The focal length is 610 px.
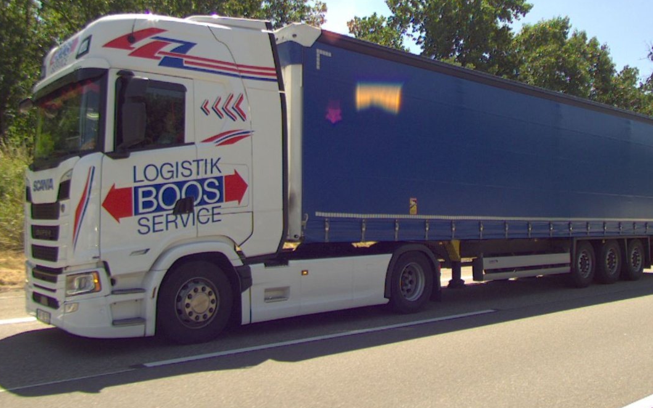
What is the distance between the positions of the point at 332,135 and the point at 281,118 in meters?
0.82

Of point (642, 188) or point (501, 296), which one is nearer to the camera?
point (501, 296)

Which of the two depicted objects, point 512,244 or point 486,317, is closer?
point 486,317

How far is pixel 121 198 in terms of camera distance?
690 cm

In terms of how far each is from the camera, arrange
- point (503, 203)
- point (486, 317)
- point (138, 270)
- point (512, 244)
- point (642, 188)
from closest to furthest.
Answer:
point (138, 270) < point (486, 317) < point (503, 203) < point (512, 244) < point (642, 188)

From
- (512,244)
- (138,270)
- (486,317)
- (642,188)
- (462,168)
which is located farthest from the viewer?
(642,188)

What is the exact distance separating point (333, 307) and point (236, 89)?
3.12m

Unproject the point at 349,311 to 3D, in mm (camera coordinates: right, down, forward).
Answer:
(361, 1612, 9506)

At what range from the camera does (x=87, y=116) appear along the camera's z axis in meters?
8.43

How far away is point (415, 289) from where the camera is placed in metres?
9.57

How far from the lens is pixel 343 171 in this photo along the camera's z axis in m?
8.65

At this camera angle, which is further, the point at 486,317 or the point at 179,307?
the point at 486,317

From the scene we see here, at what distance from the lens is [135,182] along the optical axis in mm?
6832

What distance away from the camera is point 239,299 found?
24.7 feet

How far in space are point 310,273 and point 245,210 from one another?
1.29 meters

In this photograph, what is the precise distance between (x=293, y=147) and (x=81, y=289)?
3.28 meters

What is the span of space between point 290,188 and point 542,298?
18.5 ft

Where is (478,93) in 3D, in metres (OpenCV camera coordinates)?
(2.67, -1.85, 10.73)

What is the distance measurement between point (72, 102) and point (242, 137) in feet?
7.72

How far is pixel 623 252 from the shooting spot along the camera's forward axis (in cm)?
1443

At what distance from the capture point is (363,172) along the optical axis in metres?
8.88

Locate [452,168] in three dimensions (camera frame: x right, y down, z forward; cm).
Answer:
(211, -57, 1021)

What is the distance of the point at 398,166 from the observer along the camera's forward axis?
9.37 m
